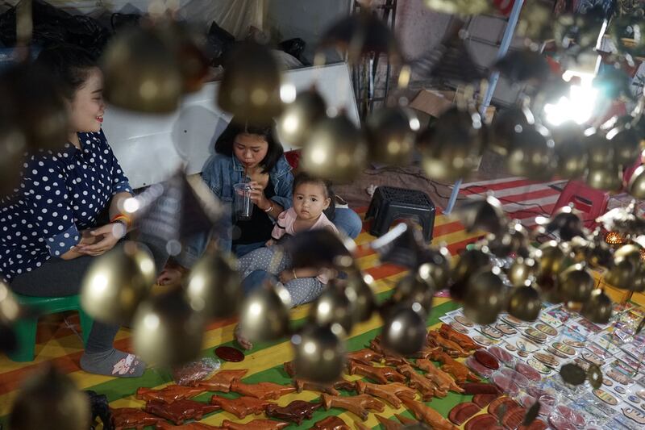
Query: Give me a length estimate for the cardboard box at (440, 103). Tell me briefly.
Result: close to 1.6 ft
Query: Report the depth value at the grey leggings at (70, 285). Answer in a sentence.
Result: I'd say 7.4 ft.
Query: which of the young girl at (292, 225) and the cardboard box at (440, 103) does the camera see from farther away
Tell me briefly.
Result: The cardboard box, by depth.
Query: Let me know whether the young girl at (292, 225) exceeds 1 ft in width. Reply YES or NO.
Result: NO
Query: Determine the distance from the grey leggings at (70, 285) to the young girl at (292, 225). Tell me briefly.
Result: Best guess: 2.5 ft.
